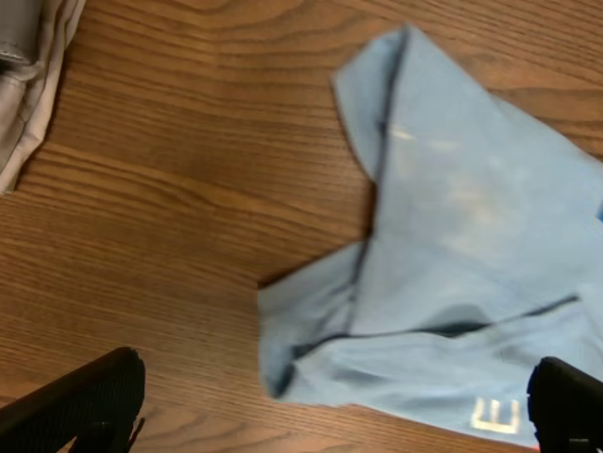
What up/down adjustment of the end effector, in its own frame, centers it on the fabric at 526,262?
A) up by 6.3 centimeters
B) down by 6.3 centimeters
B
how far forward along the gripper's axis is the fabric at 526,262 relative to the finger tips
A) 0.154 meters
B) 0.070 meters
A
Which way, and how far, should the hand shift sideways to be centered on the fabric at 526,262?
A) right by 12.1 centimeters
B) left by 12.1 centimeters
A
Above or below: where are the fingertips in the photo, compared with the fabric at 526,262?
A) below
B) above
A
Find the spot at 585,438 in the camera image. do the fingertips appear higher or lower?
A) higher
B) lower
A
